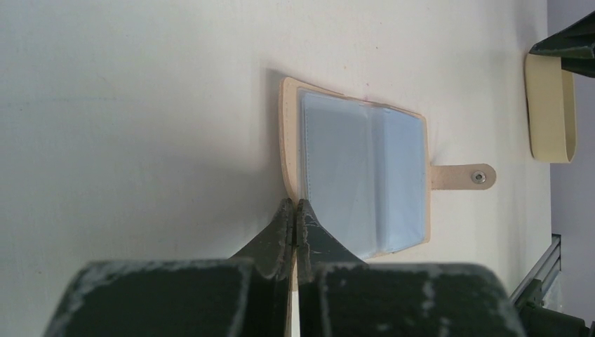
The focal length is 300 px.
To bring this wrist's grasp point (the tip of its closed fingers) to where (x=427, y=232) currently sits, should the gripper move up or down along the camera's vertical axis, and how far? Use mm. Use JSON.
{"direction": "down", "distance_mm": 31}

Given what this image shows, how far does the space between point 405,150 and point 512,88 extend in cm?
31.4

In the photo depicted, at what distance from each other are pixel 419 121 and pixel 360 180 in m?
0.080

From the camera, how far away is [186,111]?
0.409 ft

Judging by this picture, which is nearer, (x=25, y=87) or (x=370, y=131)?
(x=25, y=87)

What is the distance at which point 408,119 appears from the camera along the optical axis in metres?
0.215

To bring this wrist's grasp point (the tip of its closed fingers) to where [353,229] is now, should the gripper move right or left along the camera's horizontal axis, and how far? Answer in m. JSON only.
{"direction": "right", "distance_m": 0.034}

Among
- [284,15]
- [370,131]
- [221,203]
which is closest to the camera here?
[221,203]

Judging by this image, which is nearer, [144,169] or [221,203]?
[144,169]

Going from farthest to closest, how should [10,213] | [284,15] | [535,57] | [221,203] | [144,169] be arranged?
[535,57] → [284,15] → [221,203] → [144,169] → [10,213]

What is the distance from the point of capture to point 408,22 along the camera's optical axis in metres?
0.236

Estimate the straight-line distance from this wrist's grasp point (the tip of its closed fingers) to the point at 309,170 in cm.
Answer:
2.0

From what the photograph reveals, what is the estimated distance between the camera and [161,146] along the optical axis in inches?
4.66

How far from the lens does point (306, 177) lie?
15.6cm

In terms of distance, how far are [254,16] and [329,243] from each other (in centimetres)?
11.5

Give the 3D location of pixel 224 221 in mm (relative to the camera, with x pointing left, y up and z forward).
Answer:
(33, -23, 136)

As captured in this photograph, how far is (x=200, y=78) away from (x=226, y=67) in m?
0.014

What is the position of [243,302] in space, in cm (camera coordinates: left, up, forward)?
(0.6, -1.4, 3.2)

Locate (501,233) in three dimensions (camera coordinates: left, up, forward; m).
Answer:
(-0.263, -0.083, 0.389)

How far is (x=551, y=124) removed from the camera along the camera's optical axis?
436mm

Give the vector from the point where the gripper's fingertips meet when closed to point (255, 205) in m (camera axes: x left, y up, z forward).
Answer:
(0.019, 0.000, -0.003)

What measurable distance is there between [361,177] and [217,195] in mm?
90

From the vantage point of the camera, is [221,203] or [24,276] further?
[221,203]

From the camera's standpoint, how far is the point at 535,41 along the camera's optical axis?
489 mm

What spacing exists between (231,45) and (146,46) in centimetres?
3.7

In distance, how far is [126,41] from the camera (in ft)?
0.361

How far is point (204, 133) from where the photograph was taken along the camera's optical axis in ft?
0.426
